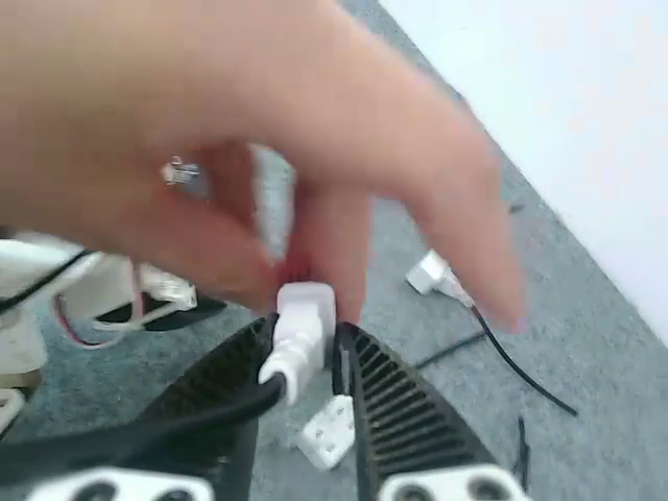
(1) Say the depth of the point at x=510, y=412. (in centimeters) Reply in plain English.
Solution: Estimated at 37.4 cm.
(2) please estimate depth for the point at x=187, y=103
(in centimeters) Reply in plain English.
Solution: The depth is 8.1 cm.
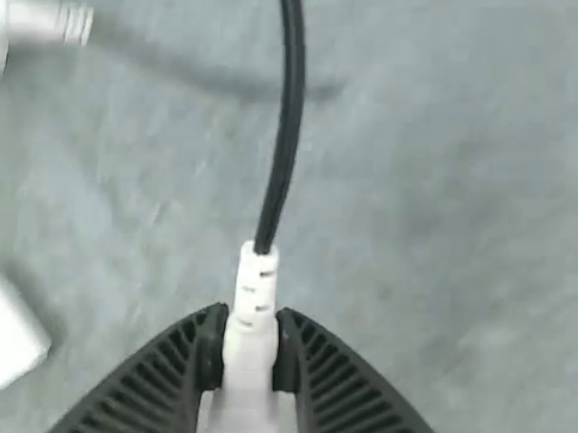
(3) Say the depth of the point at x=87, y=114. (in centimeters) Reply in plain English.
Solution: Estimated at 27.0 cm.
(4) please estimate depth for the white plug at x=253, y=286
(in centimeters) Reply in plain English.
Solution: The depth is 11.6 cm.
